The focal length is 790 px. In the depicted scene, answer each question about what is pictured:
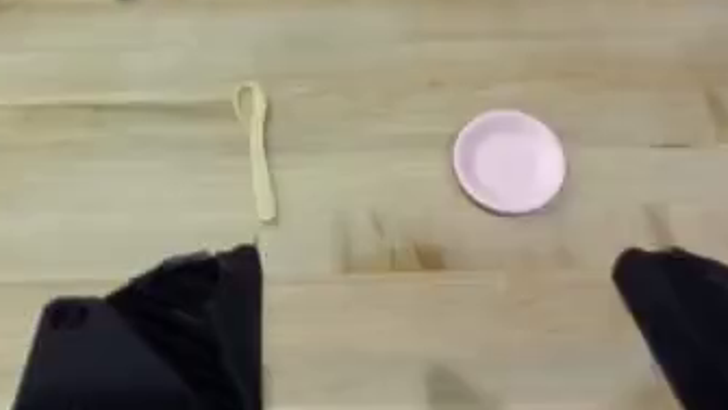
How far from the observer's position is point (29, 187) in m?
0.55

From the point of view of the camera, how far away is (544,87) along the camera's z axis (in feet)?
2.03

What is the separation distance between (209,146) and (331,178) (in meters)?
0.09

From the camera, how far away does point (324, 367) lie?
532 millimetres

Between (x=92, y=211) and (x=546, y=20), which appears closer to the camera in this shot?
(x=92, y=211)

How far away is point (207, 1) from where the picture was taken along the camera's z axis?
0.61 metres

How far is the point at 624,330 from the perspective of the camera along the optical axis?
22.18 inches

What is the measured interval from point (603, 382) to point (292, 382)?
8.13 inches

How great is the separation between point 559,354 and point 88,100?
0.38 metres

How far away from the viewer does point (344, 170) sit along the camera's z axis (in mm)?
579

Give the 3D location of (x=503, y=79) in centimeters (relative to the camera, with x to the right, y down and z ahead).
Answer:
(10.3, -9.5, 61.8)

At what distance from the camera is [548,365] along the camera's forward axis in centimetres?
55.0

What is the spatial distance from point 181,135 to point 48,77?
0.11 metres

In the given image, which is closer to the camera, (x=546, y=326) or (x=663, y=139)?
(x=546, y=326)

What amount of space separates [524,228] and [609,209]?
0.208 feet

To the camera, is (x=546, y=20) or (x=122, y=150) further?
(x=546, y=20)

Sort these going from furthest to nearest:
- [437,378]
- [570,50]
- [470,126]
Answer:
[570,50], [470,126], [437,378]

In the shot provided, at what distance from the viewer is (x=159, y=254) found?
54.1 centimetres

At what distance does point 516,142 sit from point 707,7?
0.20m

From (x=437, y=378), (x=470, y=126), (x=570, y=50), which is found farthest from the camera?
(x=570, y=50)

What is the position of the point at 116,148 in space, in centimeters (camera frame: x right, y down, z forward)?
(-18.2, -4.2, 56.5)

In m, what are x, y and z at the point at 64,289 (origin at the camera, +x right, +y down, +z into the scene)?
(-0.207, 0.059, 0.527)

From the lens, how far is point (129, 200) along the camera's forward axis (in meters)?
0.55
